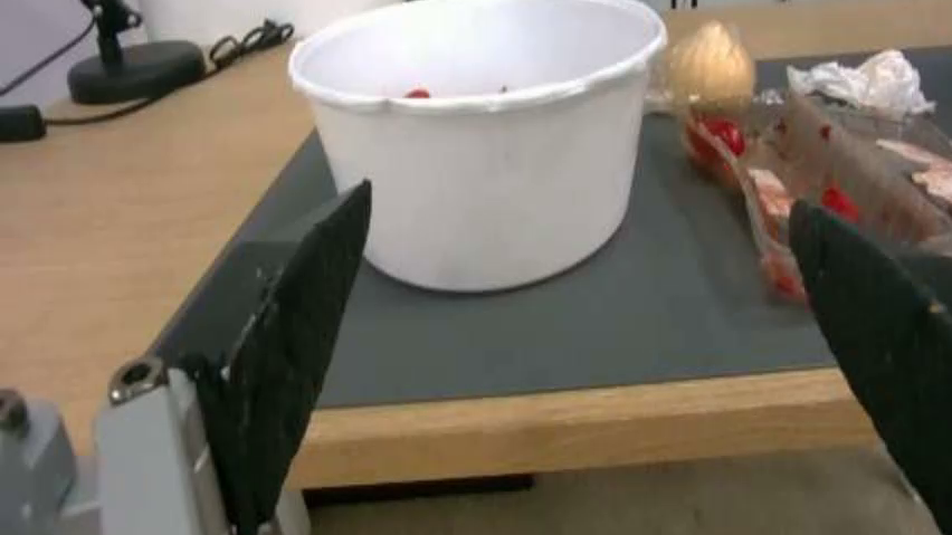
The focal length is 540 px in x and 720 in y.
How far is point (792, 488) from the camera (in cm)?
116.0
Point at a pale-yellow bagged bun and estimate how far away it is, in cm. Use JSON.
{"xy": [710, 65], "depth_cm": 45.2}
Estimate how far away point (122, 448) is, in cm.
6.4
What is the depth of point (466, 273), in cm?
28.6
